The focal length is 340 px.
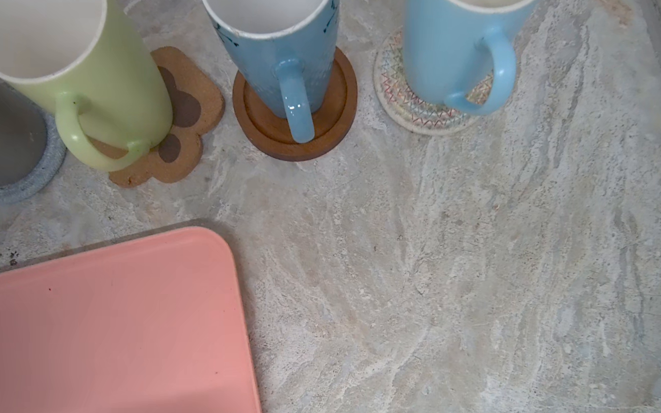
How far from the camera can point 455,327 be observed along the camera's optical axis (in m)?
0.261

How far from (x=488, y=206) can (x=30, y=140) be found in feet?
1.288

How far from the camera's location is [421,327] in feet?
0.860

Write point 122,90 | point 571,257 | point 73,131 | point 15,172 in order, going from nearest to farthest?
point 73,131, point 122,90, point 571,257, point 15,172

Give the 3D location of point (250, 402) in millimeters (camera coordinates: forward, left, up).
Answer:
(249, 63, -144)

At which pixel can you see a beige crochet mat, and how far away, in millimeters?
(399, 95), 318 millimeters

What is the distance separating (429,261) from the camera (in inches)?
10.94

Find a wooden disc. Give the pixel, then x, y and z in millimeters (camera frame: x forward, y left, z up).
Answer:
(330, 111), at (312, 0, 73)

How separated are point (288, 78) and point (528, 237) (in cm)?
22.1

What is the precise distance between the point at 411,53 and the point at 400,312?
18.7 cm

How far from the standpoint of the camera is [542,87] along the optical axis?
320 millimetres

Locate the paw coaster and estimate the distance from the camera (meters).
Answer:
(183, 111), 0.322 meters

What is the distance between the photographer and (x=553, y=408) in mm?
239

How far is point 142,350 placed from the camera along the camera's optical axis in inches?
10.46

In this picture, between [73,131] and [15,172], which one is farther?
[15,172]

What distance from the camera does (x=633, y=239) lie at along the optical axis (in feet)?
0.904

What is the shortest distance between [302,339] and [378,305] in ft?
0.219

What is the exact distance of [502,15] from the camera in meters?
0.211

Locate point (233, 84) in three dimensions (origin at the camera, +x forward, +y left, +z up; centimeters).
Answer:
(33.6, 8.9, 10.1)

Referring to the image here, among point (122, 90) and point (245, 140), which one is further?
point (245, 140)
